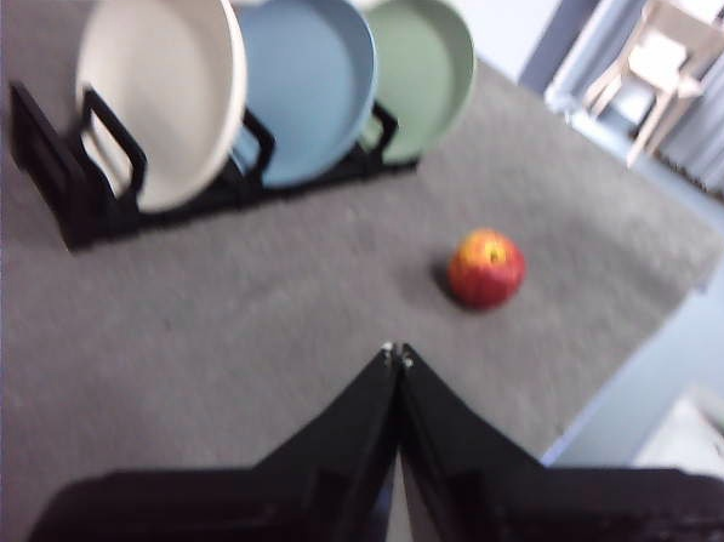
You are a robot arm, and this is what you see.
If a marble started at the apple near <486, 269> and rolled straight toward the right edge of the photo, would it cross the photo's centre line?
no
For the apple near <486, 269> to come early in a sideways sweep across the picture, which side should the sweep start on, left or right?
right
